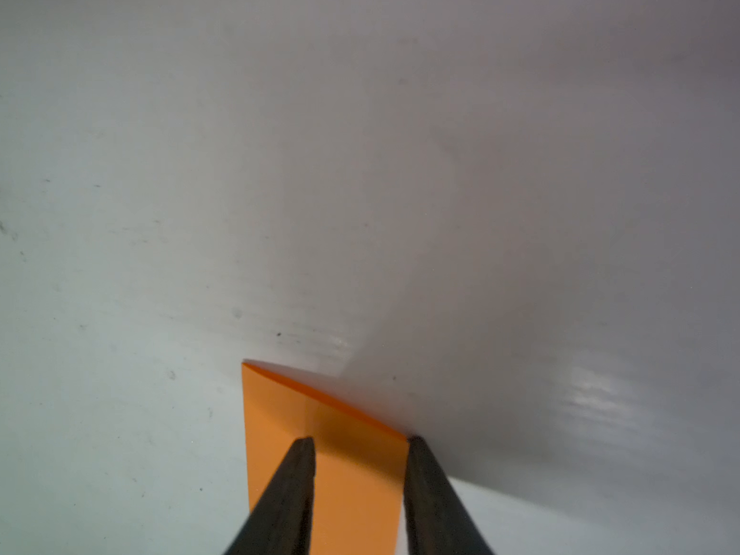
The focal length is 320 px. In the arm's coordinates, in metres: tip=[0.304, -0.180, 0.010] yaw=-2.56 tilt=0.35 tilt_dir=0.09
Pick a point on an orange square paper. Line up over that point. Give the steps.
Orange square paper: pixel (361, 450)
Spot straight below the gripper: (363, 445)
Offset right in the image ~ -0.002 m
Offset up in the image ~ -0.003 m
Image right, in the arm's axes = (cos(yaw), sin(yaw)) = (cos(-2.56), sin(-2.56)) = (-0.836, -0.549)
Image up, in the arm's axes = (-sin(yaw), cos(yaw)) = (0.549, -0.836)
Move = offset right * image right + offset up * image up = -0.002 * (-0.836, -0.549) + (-0.003) * (0.549, -0.836) = (0.000, 0.004) m
Target = tip + move = (0.304, -0.180) + (0.000, 0.004) = (0.304, -0.176) m
Distance to move = sqrt(0.000**2 + 0.004**2) = 0.004 m
Lined up before moving (within 0.02 m)? 0.004 < 0.02, so yes
